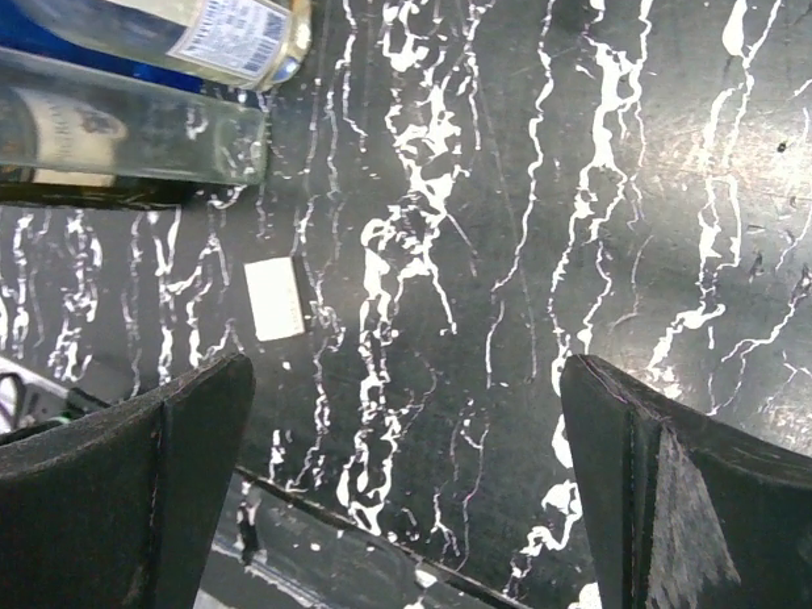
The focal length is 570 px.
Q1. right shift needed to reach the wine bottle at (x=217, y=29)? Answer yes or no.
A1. no

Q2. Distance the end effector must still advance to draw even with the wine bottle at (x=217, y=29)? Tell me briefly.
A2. 236 mm in the pointing direction.

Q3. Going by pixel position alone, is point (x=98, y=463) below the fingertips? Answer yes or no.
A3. Yes.

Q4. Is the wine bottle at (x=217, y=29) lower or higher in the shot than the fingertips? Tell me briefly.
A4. In the shot, the wine bottle at (x=217, y=29) appears higher than the fingertips.

